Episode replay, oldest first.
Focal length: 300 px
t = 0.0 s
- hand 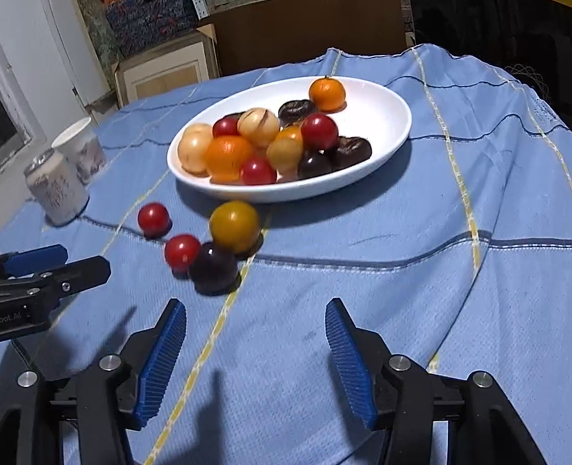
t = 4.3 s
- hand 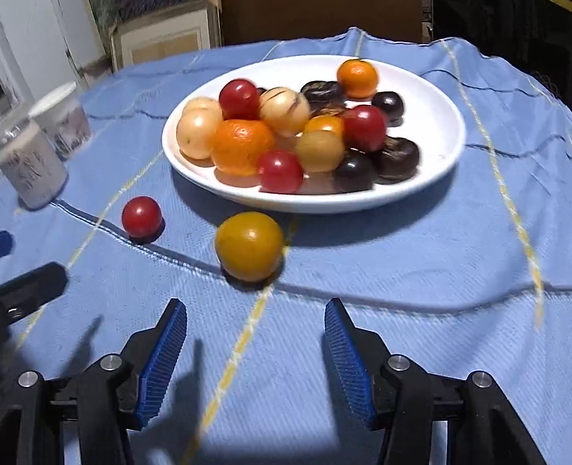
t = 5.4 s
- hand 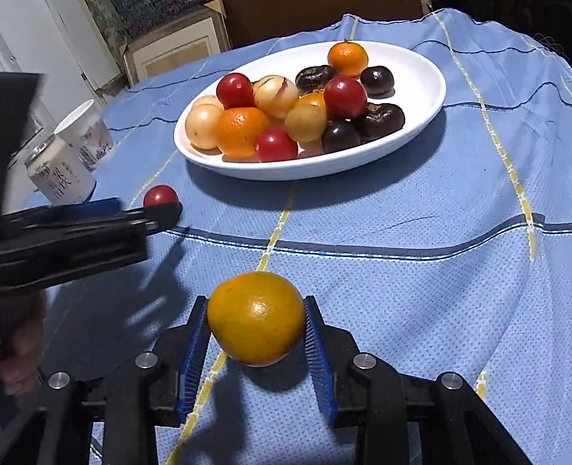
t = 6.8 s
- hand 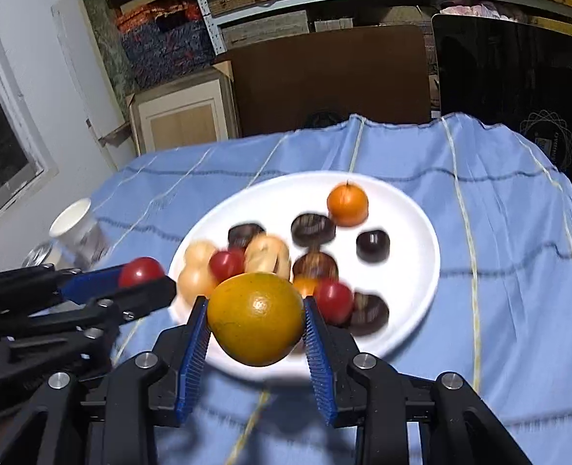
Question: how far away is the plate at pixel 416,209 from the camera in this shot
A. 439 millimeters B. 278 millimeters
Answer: B

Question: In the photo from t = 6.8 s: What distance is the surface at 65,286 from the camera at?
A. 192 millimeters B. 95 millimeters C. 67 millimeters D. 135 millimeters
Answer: D

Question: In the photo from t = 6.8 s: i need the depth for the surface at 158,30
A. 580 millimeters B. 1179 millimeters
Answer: B

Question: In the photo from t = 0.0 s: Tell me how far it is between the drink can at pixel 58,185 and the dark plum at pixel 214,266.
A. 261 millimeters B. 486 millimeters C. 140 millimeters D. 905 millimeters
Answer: A

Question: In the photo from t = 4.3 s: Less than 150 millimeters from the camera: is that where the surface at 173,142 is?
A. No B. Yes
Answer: A

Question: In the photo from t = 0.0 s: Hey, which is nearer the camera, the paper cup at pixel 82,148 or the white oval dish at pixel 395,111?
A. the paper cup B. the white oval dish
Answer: B

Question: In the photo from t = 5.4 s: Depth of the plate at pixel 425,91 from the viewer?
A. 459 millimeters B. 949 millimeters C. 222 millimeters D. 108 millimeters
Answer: C

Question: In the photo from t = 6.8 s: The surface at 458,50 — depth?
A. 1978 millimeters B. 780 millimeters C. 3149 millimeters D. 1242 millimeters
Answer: B

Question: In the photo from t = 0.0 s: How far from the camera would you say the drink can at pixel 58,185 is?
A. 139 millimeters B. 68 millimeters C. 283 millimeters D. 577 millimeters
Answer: C

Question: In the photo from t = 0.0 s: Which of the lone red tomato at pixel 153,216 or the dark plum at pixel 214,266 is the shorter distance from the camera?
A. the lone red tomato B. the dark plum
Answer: B

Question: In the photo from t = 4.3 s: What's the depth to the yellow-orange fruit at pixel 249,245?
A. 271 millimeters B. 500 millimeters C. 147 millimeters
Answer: C

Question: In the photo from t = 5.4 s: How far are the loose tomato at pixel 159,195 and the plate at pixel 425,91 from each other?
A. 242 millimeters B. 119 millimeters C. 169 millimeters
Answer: A

